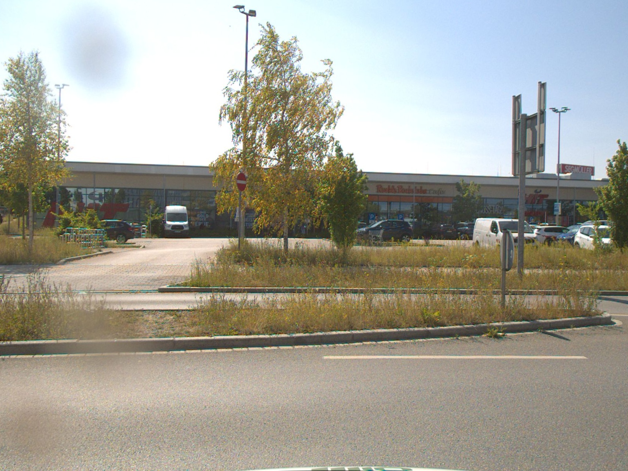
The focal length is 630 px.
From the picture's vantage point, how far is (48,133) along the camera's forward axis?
71.5ft

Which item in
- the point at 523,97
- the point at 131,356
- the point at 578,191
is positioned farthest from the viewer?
the point at 578,191

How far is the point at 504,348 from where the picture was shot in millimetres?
7505

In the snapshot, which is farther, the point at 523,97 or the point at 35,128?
the point at 35,128

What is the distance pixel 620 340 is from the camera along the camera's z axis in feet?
26.9

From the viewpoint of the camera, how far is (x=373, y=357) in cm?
702

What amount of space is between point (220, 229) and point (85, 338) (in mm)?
54149

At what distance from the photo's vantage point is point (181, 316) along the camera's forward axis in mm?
8944

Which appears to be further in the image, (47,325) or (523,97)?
(523,97)

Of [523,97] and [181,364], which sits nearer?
[181,364]

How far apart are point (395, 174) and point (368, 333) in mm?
59120

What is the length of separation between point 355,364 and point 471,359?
1336 millimetres

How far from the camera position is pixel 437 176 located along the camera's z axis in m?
67.0

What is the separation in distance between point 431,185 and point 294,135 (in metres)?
52.0

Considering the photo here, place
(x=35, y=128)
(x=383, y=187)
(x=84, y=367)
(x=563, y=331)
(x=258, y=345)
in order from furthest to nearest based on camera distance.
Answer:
(x=383, y=187) > (x=35, y=128) > (x=563, y=331) > (x=258, y=345) > (x=84, y=367)

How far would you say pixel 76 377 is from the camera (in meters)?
6.06

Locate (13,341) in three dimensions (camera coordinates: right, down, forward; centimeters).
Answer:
(-333, 112, 711)

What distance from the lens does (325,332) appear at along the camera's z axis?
7.85m

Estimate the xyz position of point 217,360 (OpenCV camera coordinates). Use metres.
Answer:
(-1.01, 1.25, 6.66)

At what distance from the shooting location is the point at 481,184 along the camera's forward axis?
215 ft

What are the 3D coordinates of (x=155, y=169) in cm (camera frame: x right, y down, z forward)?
(-1518, -603, 6105)

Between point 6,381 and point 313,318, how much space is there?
371 cm

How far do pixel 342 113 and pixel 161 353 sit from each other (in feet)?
56.8
